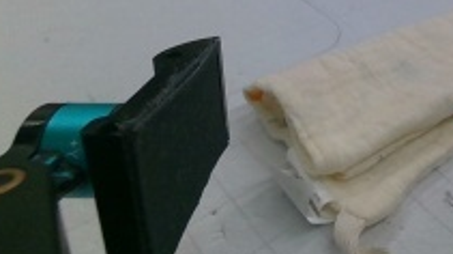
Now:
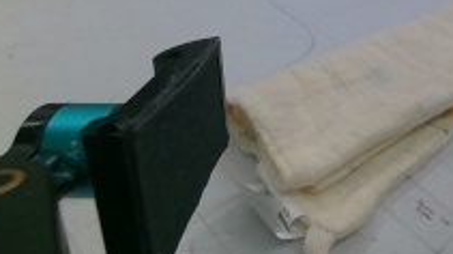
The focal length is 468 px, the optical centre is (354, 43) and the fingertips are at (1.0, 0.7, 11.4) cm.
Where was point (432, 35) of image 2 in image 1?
out of view
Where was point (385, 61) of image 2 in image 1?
[412, 54]
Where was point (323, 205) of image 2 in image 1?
[352, 192]
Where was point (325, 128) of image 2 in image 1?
[354, 116]
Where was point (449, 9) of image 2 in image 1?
out of view
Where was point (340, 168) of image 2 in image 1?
[369, 157]
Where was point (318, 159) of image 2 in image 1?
[348, 146]
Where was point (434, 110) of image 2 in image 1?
out of view
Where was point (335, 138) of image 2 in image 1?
[365, 127]
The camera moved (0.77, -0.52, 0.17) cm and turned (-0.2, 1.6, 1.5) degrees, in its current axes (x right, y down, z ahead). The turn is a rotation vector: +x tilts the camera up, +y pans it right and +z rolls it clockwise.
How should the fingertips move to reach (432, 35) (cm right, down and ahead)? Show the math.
Same point in image 1: out of view, so can't triangulate
Estimated depth ≈ 27.6 cm
Right of the camera = (x - centre x) · depth / focal length = (432 - 354) · 27.6 / 468 = 4.6 cm
Down from the camera = (y - centre y) · depth / focal length = (35 - 43) · 27.6 / 468 = -0.5 cm
Offset = (right, down, depth) - fingertips = (4.6, -0.5, 27.6) - (1.0, 0.7, 11.4) = (3.6, -1.2, 16.2) cm
Between the fingers? no
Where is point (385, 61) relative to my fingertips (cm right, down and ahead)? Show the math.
Same point in image 1: (412, 54)
Lens distortion: small
Corrected for the turn = (412, 54) rotated by (0.2, -1.6, -1.5) degrees = (399, 51)
Parallax in x = 399 - 385 = 14 px
Pixels from centre = 399 - 354 = 45 px
Depth = (focal length · move right - pixels from centre · move ahead) / parallax = (468 · 0.77 - 45 · 0.17) / 14 = (360.36 - 7.65) / 14 = 352.71 / 14 = 25.2 cm
Right of the camera = (x - centre x) · depth / focal length = (385 - 354) · 25.2 / 468 = 1.7 cm
Down from the camera = (y - centre y) · depth / focal length = (61 - 43) · 25.2 / 468 = 1.0 cm
Offset = (right, down, depth) - fingertips = (1.7, 1.0, 25.2) - (1.0, 0.7, 11.4) = (0.7, 0.3, 13.8) cm
Between the fingers? no
